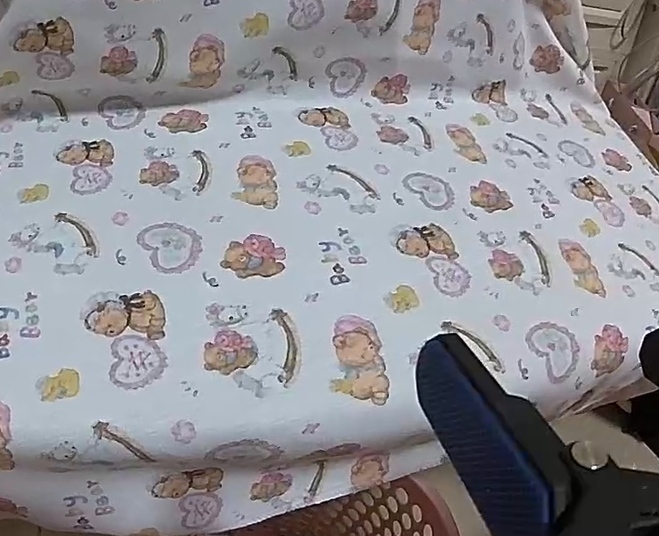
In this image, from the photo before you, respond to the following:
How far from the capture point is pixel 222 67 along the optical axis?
34.2cm

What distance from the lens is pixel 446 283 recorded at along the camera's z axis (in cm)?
29.5

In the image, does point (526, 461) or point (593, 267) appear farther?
point (593, 267)

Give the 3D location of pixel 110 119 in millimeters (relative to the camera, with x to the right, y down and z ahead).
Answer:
(-147, -100, 340)

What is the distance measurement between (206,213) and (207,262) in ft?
0.123

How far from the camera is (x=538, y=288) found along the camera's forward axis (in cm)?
30.4

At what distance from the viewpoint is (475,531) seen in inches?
24.26

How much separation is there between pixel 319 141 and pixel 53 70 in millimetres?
182

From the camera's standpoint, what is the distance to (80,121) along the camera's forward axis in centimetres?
33.2

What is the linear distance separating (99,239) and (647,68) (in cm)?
108.2

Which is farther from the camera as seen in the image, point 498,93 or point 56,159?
point 498,93

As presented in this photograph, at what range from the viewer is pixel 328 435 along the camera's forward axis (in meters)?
0.233

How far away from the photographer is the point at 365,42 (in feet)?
1.217

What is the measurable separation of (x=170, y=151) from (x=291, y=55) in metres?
0.111

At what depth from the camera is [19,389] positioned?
0.200 metres

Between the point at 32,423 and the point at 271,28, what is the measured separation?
0.899 ft

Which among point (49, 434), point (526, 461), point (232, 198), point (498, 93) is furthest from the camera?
point (498, 93)

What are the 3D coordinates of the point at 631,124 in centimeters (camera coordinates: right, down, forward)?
(58.7, -23.1, 89.6)

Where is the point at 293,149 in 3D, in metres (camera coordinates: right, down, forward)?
(-0.023, -0.077, 0.352)

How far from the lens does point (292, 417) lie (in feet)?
0.744

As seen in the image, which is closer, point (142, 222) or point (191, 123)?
point (142, 222)

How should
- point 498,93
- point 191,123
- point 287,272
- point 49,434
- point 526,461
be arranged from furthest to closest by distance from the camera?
1. point 498,93
2. point 191,123
3. point 287,272
4. point 49,434
5. point 526,461

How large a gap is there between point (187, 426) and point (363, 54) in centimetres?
29.0
